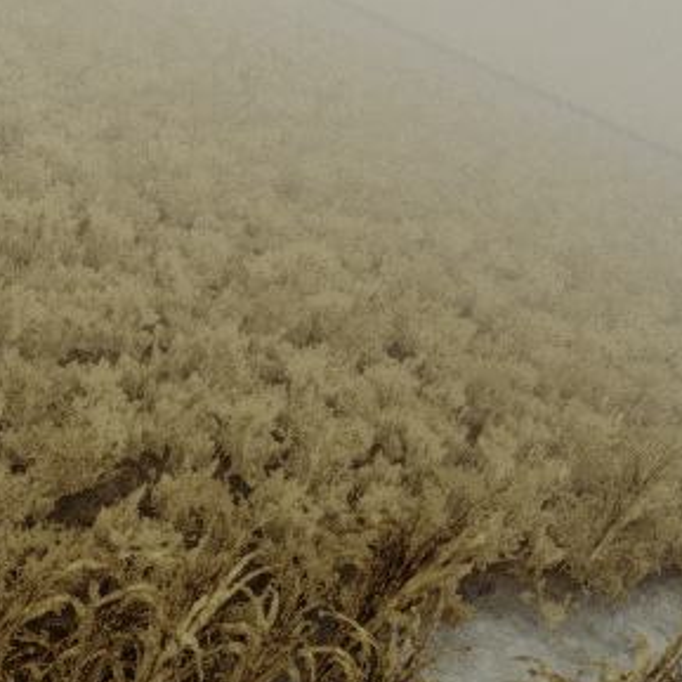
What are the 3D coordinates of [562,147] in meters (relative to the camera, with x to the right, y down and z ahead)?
(7.80, -6.81, 25.07)

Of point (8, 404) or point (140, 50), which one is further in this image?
point (140, 50)

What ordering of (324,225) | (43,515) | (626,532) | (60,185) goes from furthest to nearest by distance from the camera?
(324,225)
(60,185)
(626,532)
(43,515)

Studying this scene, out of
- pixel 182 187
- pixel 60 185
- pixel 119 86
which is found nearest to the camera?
pixel 60 185

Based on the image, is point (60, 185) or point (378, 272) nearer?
point (60, 185)

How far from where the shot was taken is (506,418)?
28.1ft

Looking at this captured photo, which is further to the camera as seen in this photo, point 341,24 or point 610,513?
point 341,24

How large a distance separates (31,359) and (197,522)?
1.86 m

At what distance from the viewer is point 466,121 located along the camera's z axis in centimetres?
2095

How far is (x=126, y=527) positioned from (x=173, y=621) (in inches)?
53.7

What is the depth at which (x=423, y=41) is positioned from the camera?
32736mm

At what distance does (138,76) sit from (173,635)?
11167 mm

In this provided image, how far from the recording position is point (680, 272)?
15.8 meters

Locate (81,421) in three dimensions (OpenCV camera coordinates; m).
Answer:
(-1.84, 0.52, 5.96)

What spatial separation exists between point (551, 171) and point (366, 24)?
15.1 m

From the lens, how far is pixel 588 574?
720 centimetres

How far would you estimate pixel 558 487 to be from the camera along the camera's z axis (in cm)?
788

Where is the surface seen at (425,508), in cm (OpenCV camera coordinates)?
(74, 133, 651)

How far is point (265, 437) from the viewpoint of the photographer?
22.1 ft

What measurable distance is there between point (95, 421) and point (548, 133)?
25122 mm

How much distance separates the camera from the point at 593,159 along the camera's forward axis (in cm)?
2508

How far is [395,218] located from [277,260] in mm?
3961

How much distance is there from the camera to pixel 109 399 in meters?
6.40
